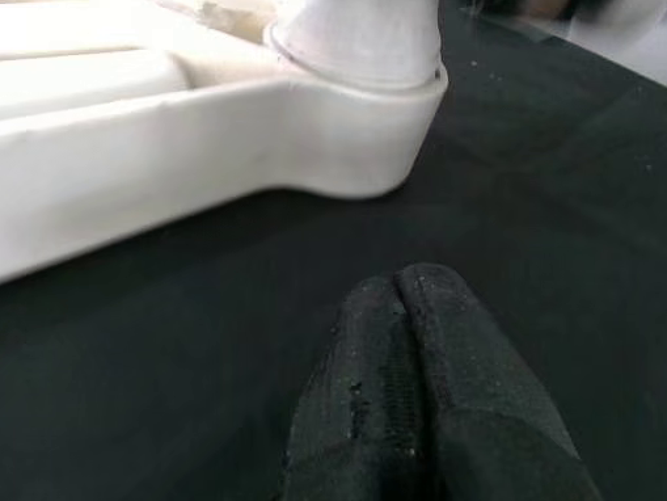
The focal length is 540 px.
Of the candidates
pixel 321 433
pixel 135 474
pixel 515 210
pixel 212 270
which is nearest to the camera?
pixel 321 433

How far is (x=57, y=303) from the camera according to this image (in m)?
0.15

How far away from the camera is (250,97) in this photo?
0.518 ft

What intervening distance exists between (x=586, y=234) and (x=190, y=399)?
0.18 m

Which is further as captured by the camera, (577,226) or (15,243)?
(577,226)

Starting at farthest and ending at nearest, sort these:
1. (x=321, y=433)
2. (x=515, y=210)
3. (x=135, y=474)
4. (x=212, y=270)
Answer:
1. (x=515, y=210)
2. (x=212, y=270)
3. (x=135, y=474)
4. (x=321, y=433)

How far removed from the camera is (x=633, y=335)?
19.1 cm

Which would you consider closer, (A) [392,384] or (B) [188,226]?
(A) [392,384]

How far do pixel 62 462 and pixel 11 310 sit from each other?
48mm

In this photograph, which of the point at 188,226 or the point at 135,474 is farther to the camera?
the point at 188,226

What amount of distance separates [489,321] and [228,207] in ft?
0.45

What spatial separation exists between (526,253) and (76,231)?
0.533 feet

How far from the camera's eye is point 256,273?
0.17 metres

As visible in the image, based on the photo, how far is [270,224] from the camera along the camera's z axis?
0.634 feet

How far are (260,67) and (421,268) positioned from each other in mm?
117

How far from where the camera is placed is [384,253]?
0.19 meters

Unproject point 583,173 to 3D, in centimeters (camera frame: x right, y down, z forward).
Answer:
(13.3, -4.1, 27.0)

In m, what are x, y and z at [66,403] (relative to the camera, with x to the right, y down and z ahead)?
(-0.065, 0.037, 0.133)

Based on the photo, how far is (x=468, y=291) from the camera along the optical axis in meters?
0.09

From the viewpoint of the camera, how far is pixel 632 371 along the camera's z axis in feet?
0.58

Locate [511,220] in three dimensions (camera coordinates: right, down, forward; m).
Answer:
(0.078, -0.013, 0.226)

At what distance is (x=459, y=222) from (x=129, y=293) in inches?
5.09

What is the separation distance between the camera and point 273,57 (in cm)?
17.8
